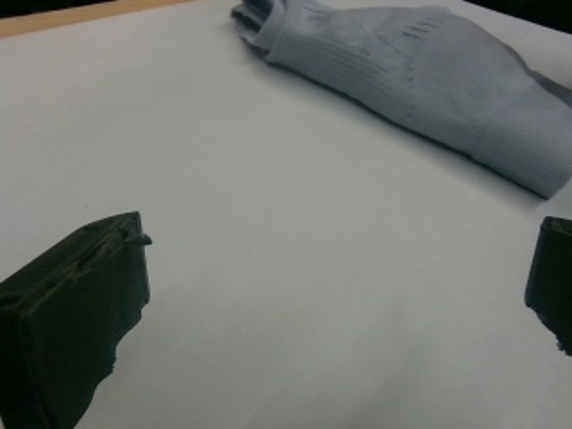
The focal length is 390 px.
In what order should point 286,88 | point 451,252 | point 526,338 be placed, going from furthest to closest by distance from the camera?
point 286,88
point 451,252
point 526,338

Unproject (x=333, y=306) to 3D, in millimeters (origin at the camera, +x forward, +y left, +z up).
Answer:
(169, -21, -40)

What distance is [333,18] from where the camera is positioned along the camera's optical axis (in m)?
0.296

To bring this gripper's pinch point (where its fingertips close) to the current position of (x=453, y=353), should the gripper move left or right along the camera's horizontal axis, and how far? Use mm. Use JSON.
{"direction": "right", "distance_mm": 55}

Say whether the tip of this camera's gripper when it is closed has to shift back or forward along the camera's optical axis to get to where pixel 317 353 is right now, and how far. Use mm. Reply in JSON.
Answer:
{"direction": "forward", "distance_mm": 40}

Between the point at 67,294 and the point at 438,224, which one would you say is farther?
the point at 438,224

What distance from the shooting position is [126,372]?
143mm

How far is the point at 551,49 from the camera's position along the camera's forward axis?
0.436m

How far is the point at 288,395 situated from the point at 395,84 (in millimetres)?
214

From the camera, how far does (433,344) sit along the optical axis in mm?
159

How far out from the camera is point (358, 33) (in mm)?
283

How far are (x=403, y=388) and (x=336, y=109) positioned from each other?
20.5cm

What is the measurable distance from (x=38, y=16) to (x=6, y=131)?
247 mm

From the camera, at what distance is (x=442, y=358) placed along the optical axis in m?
0.155

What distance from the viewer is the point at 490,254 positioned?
0.647 ft

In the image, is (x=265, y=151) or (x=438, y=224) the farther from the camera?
(x=265, y=151)

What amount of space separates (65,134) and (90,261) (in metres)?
0.205

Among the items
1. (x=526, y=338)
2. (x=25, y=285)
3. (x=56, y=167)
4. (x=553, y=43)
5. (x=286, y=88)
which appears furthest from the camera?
(x=553, y=43)

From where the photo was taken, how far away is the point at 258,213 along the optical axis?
0.206 metres

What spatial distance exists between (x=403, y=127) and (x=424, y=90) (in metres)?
0.031

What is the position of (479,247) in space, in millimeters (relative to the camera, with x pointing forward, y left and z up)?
(200, -102, -17)

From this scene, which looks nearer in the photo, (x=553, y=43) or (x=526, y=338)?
(x=526, y=338)

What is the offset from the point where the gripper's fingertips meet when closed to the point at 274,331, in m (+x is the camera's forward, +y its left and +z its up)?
(0.045, 0.018, -0.040)

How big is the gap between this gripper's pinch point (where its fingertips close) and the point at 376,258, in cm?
8.4

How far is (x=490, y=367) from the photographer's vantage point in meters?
0.153

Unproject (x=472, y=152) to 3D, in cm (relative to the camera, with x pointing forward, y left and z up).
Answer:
(24.9, -12.2, 4.0)

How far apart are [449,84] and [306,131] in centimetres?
9.9
